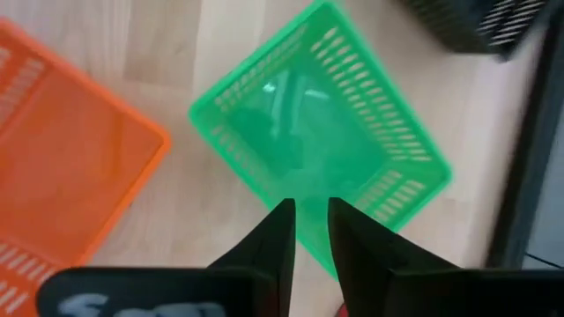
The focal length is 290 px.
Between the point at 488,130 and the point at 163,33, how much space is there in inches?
11.25

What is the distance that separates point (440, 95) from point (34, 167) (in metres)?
0.32

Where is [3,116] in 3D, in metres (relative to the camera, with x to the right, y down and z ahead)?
(-0.189, -0.030, 0.191)

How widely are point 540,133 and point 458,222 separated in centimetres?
10.6

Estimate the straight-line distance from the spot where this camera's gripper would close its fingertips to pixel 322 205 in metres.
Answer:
0.13

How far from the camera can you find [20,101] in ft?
0.63

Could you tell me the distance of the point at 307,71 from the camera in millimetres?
221

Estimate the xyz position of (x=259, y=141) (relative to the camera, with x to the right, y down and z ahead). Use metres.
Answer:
(-0.018, -0.015, 0.223)

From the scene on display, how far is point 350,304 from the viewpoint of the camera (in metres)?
0.08

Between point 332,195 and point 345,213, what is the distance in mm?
153

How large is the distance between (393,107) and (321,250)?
106 mm

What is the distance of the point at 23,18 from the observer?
0.19 m

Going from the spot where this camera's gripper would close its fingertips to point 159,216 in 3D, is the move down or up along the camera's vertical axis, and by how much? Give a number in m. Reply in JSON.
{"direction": "down", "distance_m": 0.024}

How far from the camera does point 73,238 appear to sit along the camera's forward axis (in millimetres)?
210

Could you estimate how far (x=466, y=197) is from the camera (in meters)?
0.26

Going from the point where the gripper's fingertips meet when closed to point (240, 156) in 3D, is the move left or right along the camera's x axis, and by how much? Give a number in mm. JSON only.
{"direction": "left", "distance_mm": 39}

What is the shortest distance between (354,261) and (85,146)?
0.21 m

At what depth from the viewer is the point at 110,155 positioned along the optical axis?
206 mm

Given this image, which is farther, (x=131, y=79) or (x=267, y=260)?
(x=131, y=79)

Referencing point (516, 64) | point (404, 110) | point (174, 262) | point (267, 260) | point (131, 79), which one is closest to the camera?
point (267, 260)

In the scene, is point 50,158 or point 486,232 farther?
point 486,232

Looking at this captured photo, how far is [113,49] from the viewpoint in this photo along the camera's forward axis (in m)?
0.20

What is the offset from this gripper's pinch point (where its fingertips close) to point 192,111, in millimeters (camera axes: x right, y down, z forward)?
(-60, -46, 48)

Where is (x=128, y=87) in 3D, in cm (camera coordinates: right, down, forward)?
(-11.1, -5.3, 20.3)

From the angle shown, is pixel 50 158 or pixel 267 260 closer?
pixel 267 260

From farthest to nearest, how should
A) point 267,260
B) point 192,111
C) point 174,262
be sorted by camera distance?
point 174,262 → point 192,111 → point 267,260

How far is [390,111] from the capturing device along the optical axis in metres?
0.19
